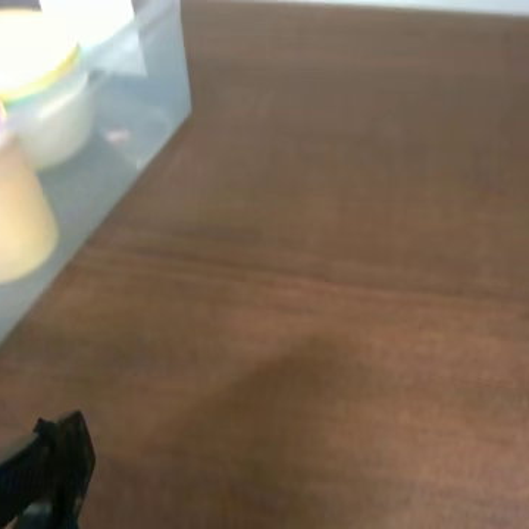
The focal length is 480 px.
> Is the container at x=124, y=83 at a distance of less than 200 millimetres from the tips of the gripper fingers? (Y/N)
N
